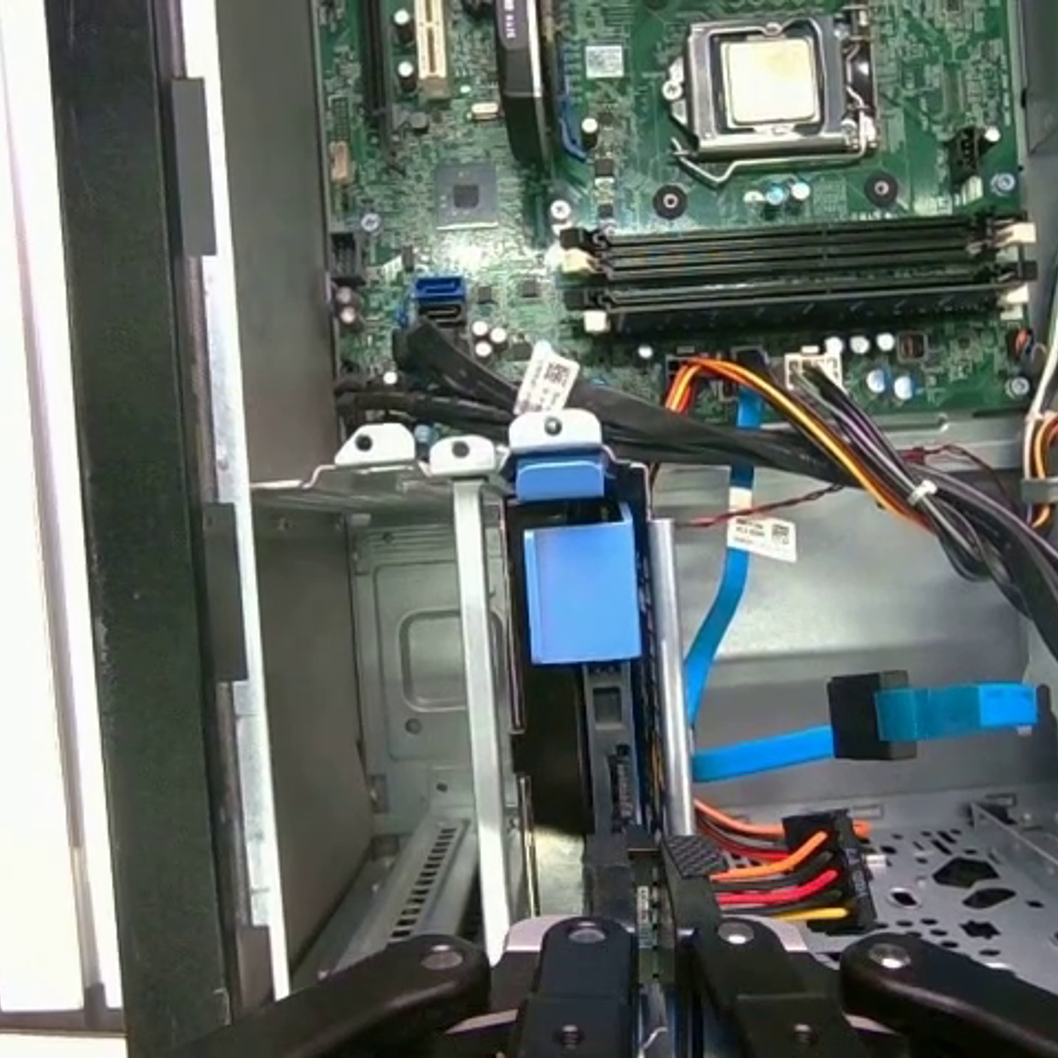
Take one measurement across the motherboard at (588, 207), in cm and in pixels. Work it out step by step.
True span ≈ 24.4 cm
Edges: (329, 207), (1021, 207)
Apparent span = 1021 − 329 = 692 px
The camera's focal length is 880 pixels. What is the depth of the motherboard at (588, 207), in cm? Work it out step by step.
Depth = focal length × true span ÷ apparent span = 880 × 24.4 ÷ 692 = 31.0 cm
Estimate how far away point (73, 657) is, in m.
0.324
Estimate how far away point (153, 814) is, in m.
0.150
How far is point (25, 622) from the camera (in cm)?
32.4
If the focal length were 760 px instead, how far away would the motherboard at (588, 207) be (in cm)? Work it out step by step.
Depth = focal length × true span ÷ apparent span = 760 × 24.4 ÷ 692 = 26.8 cm
